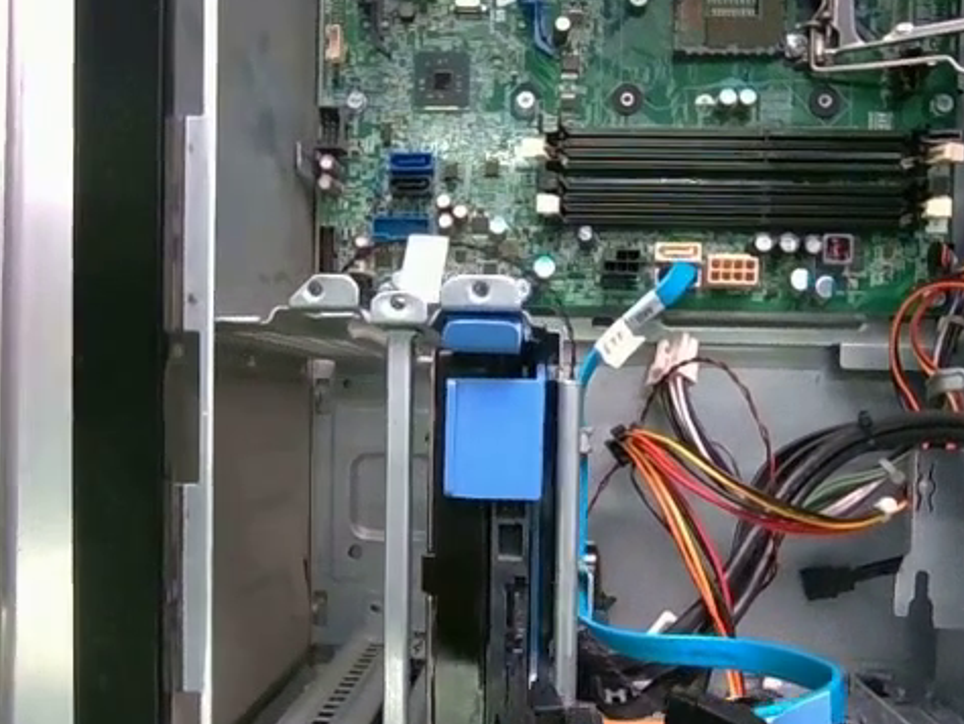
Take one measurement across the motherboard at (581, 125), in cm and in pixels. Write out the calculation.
Actual span ≈ 24.0 cm
Endpoints: (322, 125), (958, 125)
Apparent span = 958 - 322 = 636 px
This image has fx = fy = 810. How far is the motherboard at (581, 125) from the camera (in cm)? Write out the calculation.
Depth = focal length × actual span / apparent span = 810 × 24.0 / 636 = 30.6 cm
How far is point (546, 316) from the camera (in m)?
0.315
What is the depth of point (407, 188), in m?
0.310
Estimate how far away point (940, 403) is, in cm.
29.1
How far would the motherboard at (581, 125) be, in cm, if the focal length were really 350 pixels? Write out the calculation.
Depth = focal length × actual span / apparent span = 350 × 24.0 / 636 = 13.2 cm
